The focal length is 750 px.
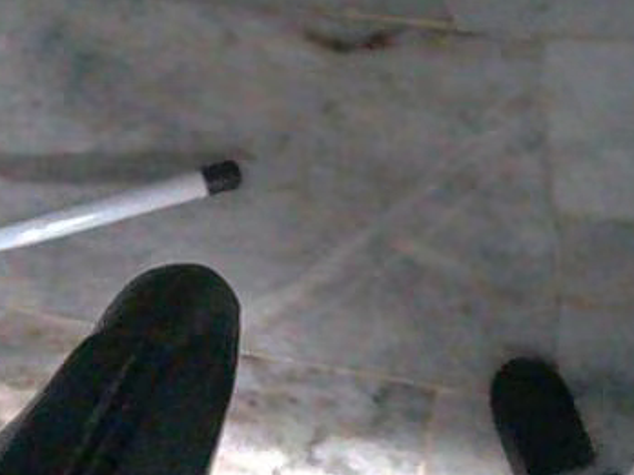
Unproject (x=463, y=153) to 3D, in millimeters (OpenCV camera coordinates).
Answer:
(127, -72, 629)

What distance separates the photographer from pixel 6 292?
0.731 metres

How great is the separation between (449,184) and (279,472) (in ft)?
0.972

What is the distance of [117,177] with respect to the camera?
2.333 feet

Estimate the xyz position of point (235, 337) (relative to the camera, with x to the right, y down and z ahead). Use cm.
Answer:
(-1.1, 1.4, 10.5)

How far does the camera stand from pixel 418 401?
0.626m

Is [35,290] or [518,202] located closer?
[518,202]

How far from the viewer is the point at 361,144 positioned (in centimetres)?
65.3

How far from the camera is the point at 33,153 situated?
734 millimetres

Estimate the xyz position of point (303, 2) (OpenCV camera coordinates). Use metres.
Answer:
(-0.011, -0.209, 0.675)

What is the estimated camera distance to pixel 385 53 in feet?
2.139

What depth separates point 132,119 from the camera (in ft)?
2.332

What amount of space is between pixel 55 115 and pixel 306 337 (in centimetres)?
31.8

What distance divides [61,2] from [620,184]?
0.540m

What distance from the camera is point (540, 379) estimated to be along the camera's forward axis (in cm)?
58.6

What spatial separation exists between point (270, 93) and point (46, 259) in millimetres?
261

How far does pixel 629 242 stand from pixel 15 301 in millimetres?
562

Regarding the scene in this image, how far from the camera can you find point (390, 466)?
63.0 centimetres

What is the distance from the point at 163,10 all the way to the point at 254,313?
0.293m

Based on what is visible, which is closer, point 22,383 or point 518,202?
point 518,202
